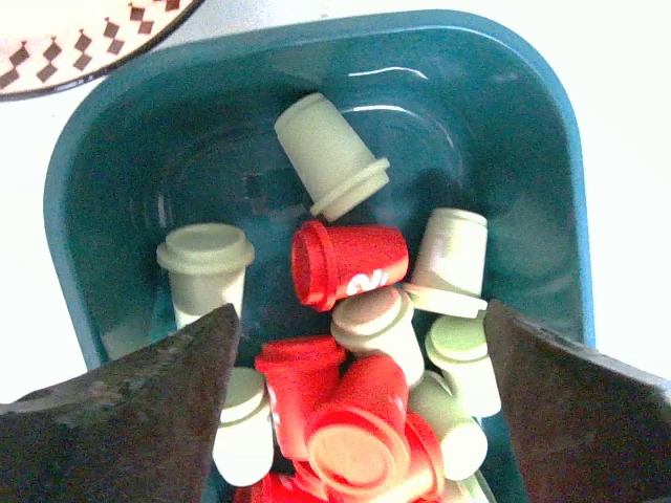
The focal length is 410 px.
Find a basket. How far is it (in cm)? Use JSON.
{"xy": [524, 126], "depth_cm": 14.3}
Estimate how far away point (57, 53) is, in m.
0.14
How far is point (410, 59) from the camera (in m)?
0.14
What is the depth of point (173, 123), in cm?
14.6
